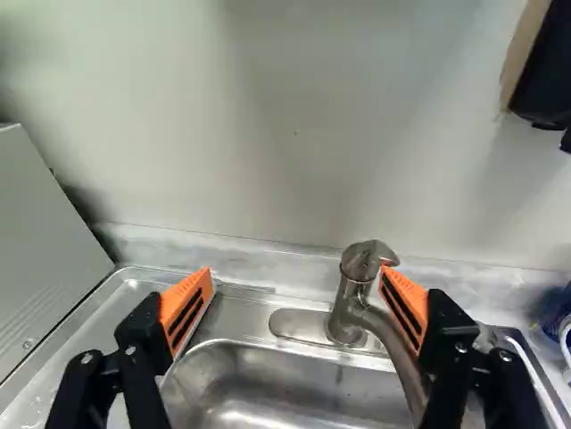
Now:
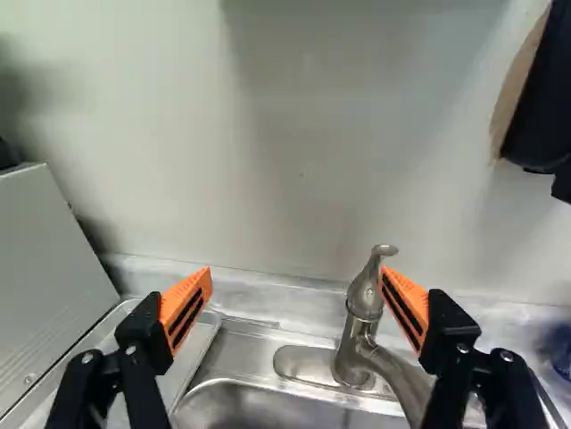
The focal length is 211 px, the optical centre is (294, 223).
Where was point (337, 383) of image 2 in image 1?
[330, 342]
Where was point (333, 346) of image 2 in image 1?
[327, 309]
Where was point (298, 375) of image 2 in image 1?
[293, 335]
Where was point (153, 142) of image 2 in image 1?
[134, 98]
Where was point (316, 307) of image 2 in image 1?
[311, 272]
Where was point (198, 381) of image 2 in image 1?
[197, 341]
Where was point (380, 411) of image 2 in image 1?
[371, 367]
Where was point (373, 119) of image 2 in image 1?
[374, 65]
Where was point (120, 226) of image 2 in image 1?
[109, 194]
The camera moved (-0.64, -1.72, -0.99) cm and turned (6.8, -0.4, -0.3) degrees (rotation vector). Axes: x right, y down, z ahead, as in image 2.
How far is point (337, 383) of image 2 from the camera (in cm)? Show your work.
In image 1: (330, 342)
Lens distortion: small
Without the rotation = (330, 342) rotated by (-6.8, 0.4, 0.3) degrees = (334, 378)
Shift in y = 378 - 383 = -5 px, too small to triangulate
Depth: about 32.5 cm
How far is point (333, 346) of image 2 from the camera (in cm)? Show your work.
In image 1: (327, 309)
Lens distortion: small
Without the rotation = (327, 309) rotated by (-6.8, 0.4, 0.3) degrees = (330, 340)
Shift in y = 340 - 346 = -6 px, too small to triangulate
Depth: about 38.0 cm
